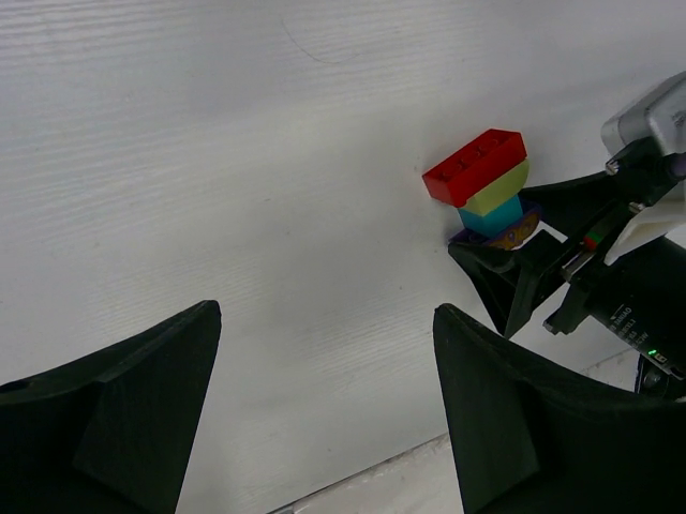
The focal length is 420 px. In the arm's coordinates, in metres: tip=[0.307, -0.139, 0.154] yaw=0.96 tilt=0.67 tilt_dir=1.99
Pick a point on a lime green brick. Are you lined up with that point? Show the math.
Lime green brick: pixel (506, 186)
Spot straight below the gripper: (252, 227)
Offset right in the picture ~ 0.167 m
Offset up in the picture ~ 0.023 m
Picture right, in the arm's axes = (cos(yaw), sin(yaw)) = (cos(0.96), sin(0.96)) = (0.574, 0.819)
Picture up, in the arm's axes = (-sin(yaw), cos(yaw)) = (-0.819, 0.574)
Move = offset right * picture right + offset up * picture up = 0.167 * (0.574, 0.819) + 0.023 * (-0.819, 0.574) = (0.077, 0.150) m
Target = tip + move = (0.307, -0.139) + (0.077, 0.150) = (0.384, 0.011) m
Distance to move = sqrt(0.077**2 + 0.150**2) = 0.169 m
Lined up (within 0.02 m)? 0.169 >= 0.02, so no
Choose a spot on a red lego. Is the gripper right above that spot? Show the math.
Red lego: pixel (496, 150)
Spot straight below the gripper: (252, 227)
Offset right in the picture ~ 0.155 m
Offset up in the picture ~ 0.047 m
Picture right, in the arm's axes = (cos(yaw), sin(yaw)) = (cos(0.96), sin(0.96)) = (0.574, 0.819)
Picture up, in the arm's axes = (-sin(yaw), cos(yaw)) = (-0.819, 0.574)
Move = offset right * picture right + offset up * picture up = 0.155 * (0.574, 0.819) + 0.047 * (-0.819, 0.574) = (0.050, 0.154) m
Target = tip + move = (0.307, -0.139) + (0.050, 0.154) = (0.357, 0.015) m
Distance to move = sqrt(0.050**2 + 0.154**2) = 0.162 m
Lined up (within 0.02 m)? 0.162 >= 0.02, so no
